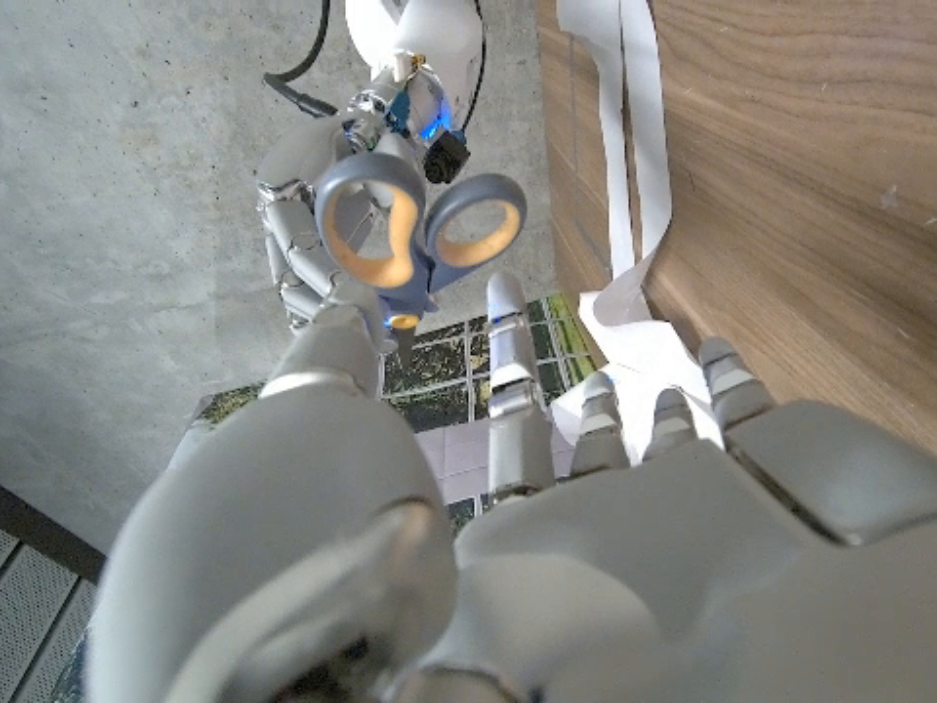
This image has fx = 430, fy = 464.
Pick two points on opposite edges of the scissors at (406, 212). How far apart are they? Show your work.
Real size ≈ 6.5 cm
Edges: (351, 157), (467, 273)
Size in pixels = √((467 - 351)² + (273 - 157)²) = 164 px
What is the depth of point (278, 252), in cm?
25.1
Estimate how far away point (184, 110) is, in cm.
76.6
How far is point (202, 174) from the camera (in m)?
0.828
